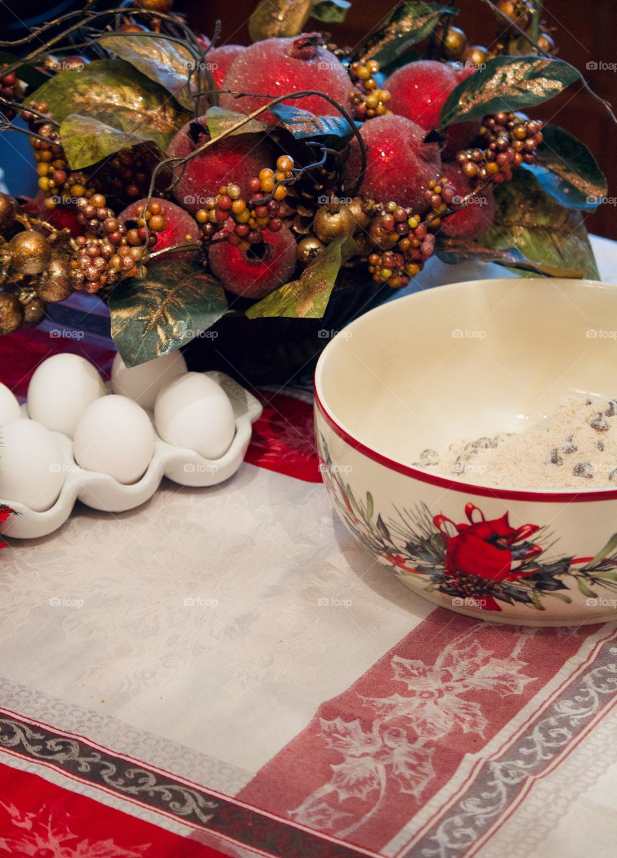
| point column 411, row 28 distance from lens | 92.5 centimeters |
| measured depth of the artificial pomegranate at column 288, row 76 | 82.4 centimeters |
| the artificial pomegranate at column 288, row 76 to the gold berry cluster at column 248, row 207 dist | 10.1 centimeters |
